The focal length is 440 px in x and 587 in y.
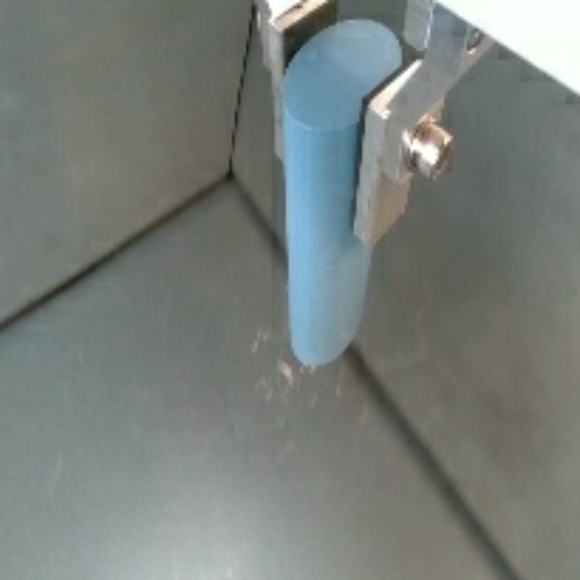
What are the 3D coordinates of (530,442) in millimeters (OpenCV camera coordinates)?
(124, 59, 225)

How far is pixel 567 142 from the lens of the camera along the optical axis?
220 millimetres

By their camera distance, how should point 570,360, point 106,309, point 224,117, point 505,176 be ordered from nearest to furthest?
point 570,360
point 505,176
point 106,309
point 224,117

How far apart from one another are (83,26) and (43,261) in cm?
12.3

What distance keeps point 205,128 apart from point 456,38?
276mm

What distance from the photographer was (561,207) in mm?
221

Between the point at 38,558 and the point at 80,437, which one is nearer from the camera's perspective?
the point at 38,558

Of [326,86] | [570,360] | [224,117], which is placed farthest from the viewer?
[224,117]

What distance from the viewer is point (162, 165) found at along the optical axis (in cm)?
33.3

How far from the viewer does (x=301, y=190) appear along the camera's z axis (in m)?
0.131

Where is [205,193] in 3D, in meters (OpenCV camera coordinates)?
(-0.067, -0.058, 0.353)

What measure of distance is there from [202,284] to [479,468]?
199 mm

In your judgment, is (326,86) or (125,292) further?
(125,292)

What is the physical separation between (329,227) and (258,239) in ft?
0.664

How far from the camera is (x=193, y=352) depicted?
0.974ft

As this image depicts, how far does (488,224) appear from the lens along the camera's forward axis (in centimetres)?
24.1

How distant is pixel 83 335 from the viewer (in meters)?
0.303

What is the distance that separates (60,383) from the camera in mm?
288

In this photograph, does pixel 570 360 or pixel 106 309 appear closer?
pixel 570 360

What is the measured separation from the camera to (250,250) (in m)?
0.332

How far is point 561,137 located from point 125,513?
0.281 meters

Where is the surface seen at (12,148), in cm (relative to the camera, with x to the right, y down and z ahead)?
(-18.0, -6.9, 29.0)

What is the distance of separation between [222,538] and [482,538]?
0.145 meters
